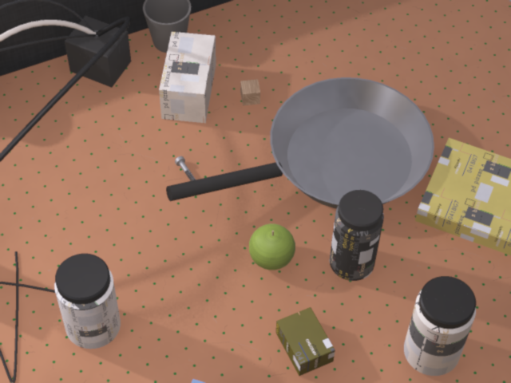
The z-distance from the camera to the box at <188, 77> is 1.63 metres.
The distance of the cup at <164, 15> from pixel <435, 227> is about 0.56 metres.
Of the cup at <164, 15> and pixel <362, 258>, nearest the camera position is pixel <362, 258>.
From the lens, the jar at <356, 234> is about 1.41 metres away.
